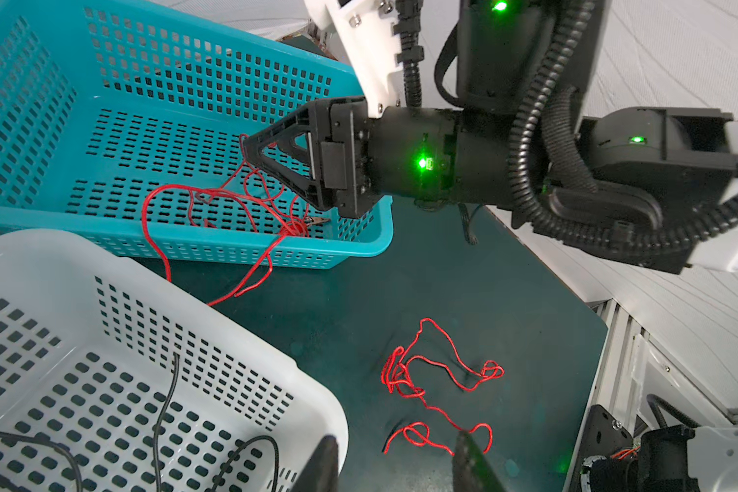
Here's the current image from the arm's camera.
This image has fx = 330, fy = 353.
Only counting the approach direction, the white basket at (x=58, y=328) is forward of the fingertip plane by 14 cm.
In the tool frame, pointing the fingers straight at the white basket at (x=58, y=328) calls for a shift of 26 cm to the left and 7 cm down.
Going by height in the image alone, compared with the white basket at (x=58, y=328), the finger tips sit lower.
